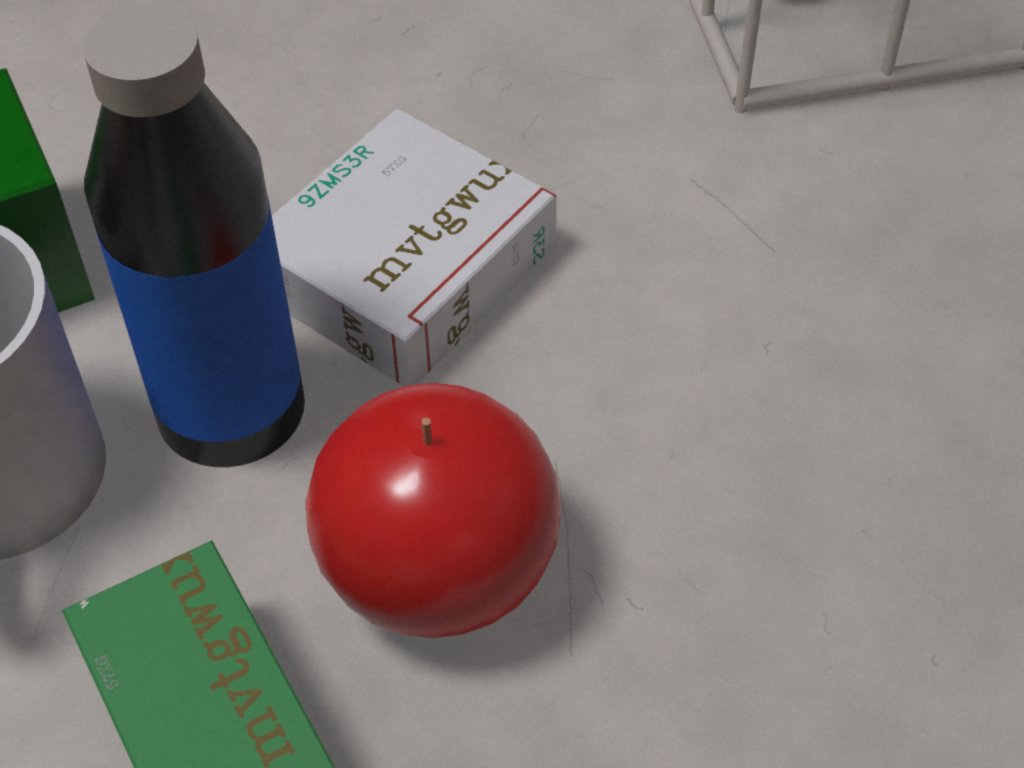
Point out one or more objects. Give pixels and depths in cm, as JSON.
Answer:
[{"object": "bottle", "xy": [189, 243], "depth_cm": 45.1}]

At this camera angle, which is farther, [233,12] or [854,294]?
[233,12]

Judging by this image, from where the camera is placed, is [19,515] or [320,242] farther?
[320,242]

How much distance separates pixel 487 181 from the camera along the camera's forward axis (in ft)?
1.893

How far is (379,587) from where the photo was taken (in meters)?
0.456

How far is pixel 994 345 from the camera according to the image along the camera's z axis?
566 mm

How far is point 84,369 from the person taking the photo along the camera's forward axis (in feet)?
1.848

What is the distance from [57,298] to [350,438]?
0.534 feet

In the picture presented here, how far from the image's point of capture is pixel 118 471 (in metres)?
0.537

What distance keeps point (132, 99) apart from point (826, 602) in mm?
258

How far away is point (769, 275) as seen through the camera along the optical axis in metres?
0.587

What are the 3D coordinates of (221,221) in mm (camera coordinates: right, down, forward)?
(-81, -46, 451)

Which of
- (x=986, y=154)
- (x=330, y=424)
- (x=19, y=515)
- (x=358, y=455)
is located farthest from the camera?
(x=986, y=154)

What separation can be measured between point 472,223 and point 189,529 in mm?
144

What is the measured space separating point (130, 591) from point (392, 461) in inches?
3.35

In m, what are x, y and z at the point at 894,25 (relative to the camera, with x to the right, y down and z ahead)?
(0.147, -0.138, 0.619)

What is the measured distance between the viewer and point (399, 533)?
0.448m

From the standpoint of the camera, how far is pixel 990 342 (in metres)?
0.567
